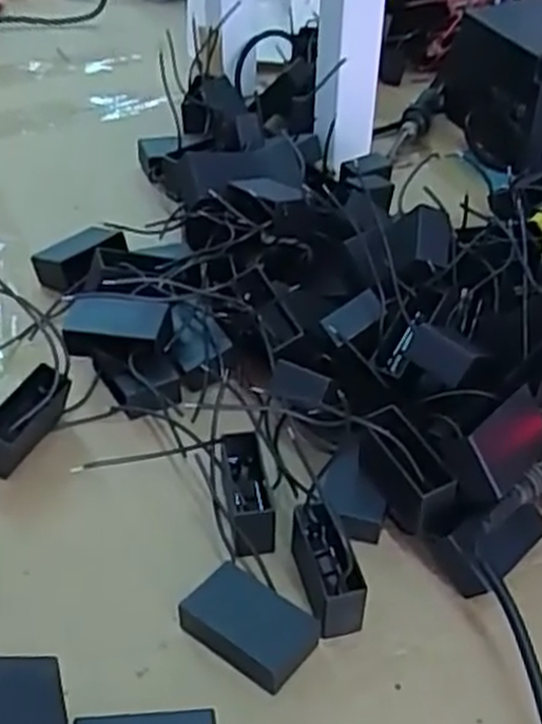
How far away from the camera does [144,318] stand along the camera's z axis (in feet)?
1.37

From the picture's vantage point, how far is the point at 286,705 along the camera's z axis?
0.29m

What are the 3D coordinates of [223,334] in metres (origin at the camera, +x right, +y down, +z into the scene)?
(-0.024, -0.013, 0.426)

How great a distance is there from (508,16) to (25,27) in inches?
17.30

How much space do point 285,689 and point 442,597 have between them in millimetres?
80

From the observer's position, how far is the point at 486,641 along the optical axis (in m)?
0.32

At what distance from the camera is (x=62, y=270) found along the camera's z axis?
47.6 cm

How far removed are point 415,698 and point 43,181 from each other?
0.47 m

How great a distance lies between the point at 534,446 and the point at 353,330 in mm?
97

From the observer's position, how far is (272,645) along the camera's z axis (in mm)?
302

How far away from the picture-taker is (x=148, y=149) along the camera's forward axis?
1.972 ft

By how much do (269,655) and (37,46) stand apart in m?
0.67

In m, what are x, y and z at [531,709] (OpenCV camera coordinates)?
(0.098, 0.131, 0.290)

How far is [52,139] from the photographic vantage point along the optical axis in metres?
0.63

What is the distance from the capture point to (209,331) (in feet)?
1.41

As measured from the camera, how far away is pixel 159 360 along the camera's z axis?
16.26 inches

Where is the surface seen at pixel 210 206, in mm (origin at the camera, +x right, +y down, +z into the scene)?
(-34, -87, 489)

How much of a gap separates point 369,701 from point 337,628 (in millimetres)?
32
